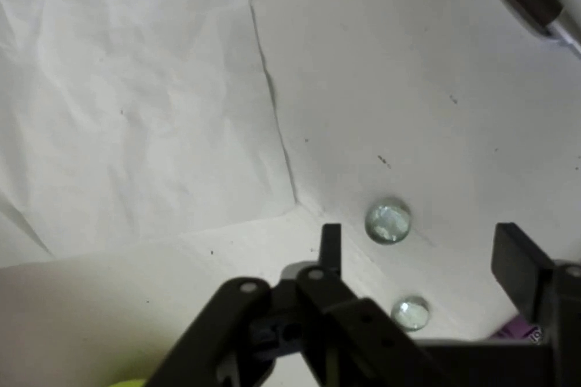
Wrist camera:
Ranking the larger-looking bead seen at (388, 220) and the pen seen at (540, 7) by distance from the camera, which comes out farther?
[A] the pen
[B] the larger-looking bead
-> [B] the larger-looking bead
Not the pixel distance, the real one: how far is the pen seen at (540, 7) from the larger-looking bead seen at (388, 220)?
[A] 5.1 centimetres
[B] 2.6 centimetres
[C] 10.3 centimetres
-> [C] 10.3 centimetres
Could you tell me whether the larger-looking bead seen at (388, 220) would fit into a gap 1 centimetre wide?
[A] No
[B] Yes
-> [A] No
